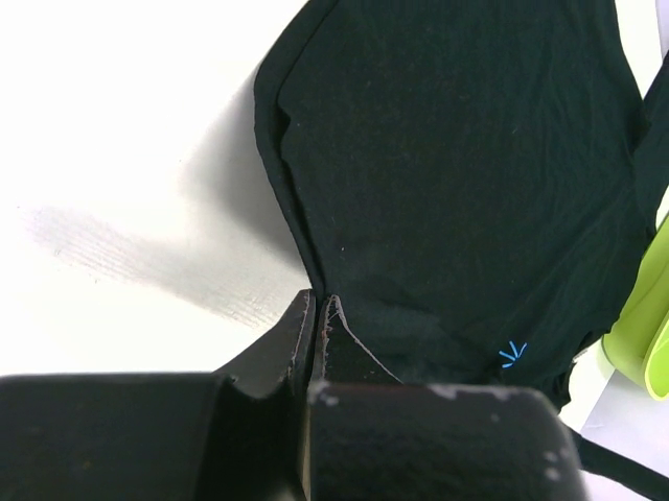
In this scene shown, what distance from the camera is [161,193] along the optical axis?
231 mm

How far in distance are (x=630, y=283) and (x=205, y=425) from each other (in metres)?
0.792

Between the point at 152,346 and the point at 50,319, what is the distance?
2.27 inches

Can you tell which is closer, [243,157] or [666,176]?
[243,157]

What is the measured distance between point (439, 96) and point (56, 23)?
25.5 cm

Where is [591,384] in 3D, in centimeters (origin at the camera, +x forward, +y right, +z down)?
(74.5, 47.5, 23.8)

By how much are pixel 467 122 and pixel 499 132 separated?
0.157 ft

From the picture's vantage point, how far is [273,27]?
0.238 metres

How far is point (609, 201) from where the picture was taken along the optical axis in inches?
21.94

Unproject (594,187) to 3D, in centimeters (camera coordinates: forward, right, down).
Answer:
(52.0, 33.5, -8.7)

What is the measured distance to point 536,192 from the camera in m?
0.448

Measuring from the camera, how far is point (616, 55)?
0.461 meters

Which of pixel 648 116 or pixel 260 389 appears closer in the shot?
pixel 260 389

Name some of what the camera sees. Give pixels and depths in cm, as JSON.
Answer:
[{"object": "green tub", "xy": [640, 334], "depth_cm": 65.7}]

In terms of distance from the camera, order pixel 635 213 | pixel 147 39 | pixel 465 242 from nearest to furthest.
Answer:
pixel 147 39 < pixel 465 242 < pixel 635 213

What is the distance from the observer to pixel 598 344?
707 mm

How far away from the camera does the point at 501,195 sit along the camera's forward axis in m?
0.412

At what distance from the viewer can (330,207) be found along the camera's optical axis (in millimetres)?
293
